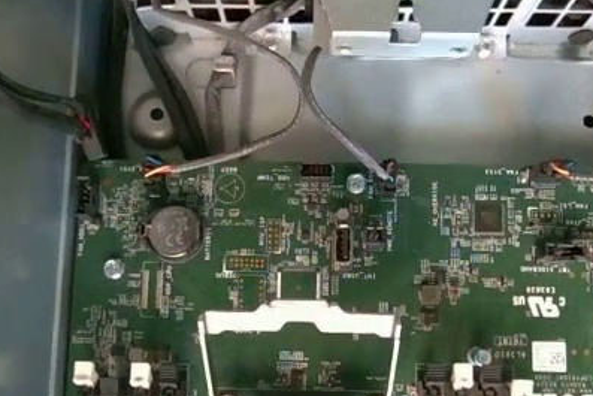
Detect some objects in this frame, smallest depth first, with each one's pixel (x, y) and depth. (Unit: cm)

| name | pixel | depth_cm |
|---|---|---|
| gray cable | [363, 156] | 18.3 |
| gray cable | [233, 35] | 25.0 |

